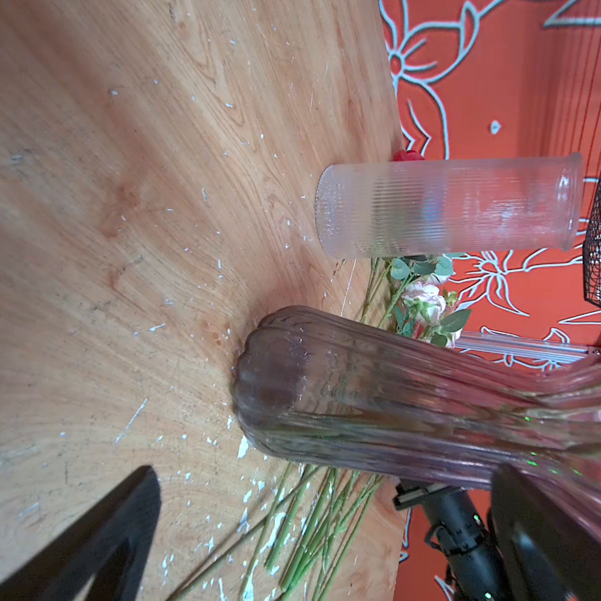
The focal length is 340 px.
Input: Along the gripper's forward direction, how far do the fingertips have left to the vase at pixel (350, 395) (cm)?
Output: ~8.8 cm
Input: What's the sideways correction so the jaws line up with the vase at pixel (350, 395) (cm)?
Output: right by 1.8 cm
